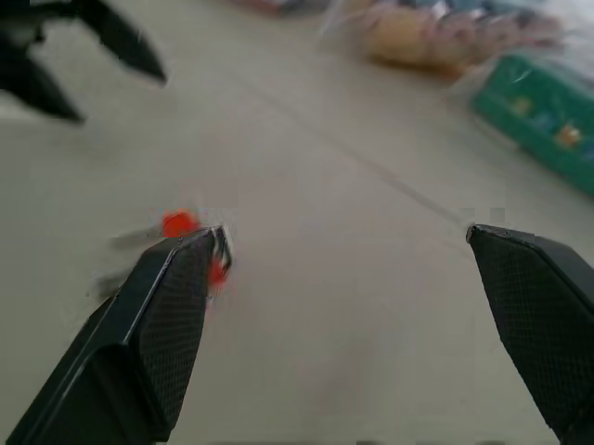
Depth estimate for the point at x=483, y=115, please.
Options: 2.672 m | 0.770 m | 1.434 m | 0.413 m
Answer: 0.413 m
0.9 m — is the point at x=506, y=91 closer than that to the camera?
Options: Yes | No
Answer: Yes
